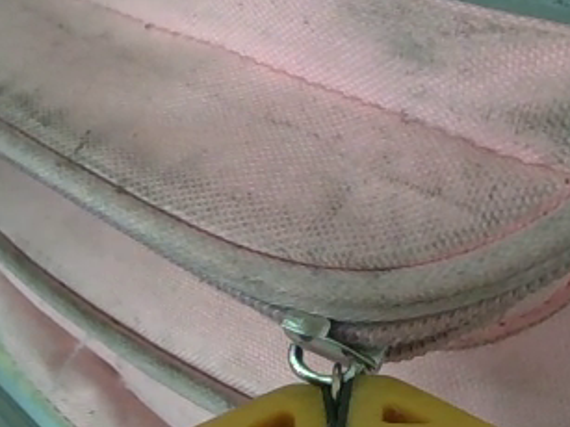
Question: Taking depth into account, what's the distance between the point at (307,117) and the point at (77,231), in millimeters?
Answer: approx 73 millimeters

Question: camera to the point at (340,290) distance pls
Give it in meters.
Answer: Approximately 0.091 meters.

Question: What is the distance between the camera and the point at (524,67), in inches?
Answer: Maybe 3.6 inches.

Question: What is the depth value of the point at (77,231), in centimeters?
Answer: It's roughly 15.8 centimeters from the lens.

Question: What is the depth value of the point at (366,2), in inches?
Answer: It's about 4.1 inches away.

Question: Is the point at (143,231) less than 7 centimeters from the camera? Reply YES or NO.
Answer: NO.

